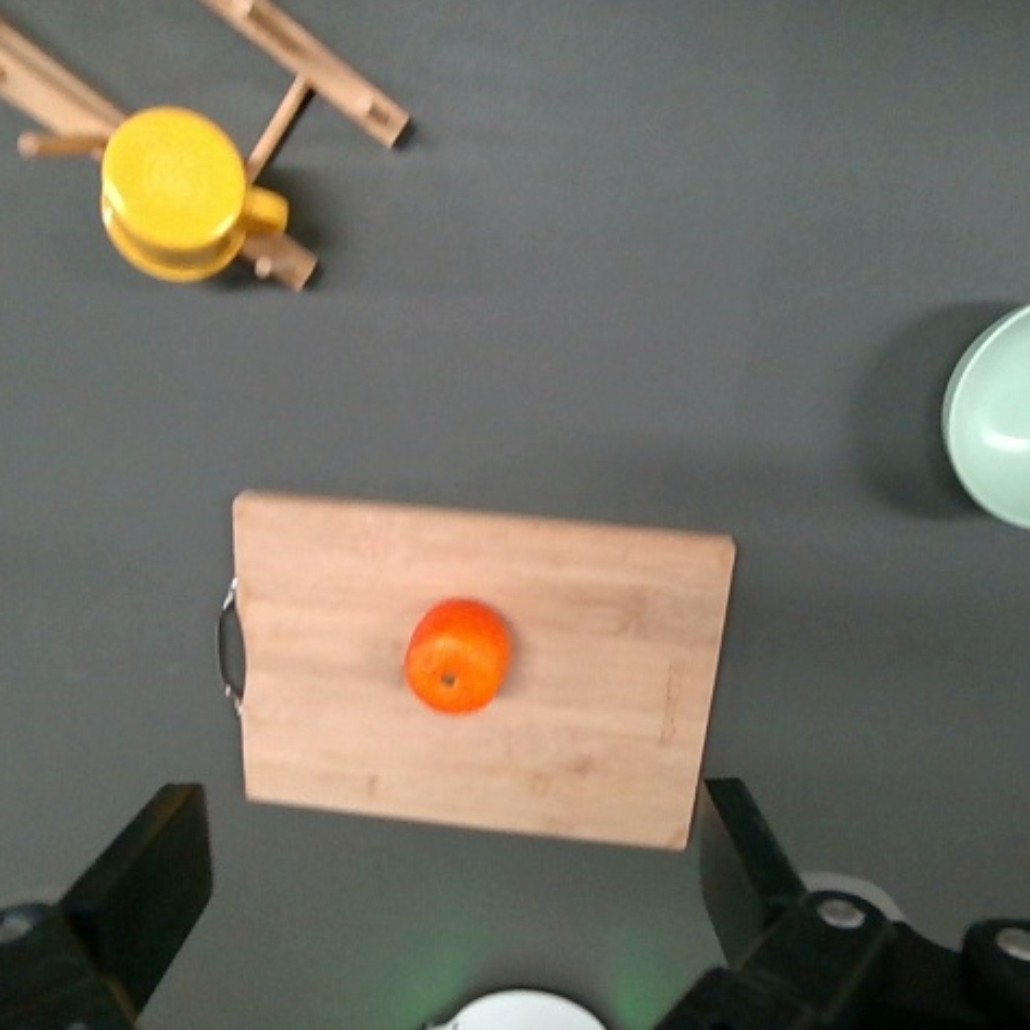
Query: Could a hand that only just wraps around the orange seen at column 457, row 648 manage to wrap around the cutting board seen at column 583, row 748?
A: no B: yes
Result: A
Query: If each were laid down on its own shelf, which would need the shorter shelf, the cutting board seen at column 583, row 748 or the orange seen at column 457, row 648?
A: the orange B: the cutting board
Result: A
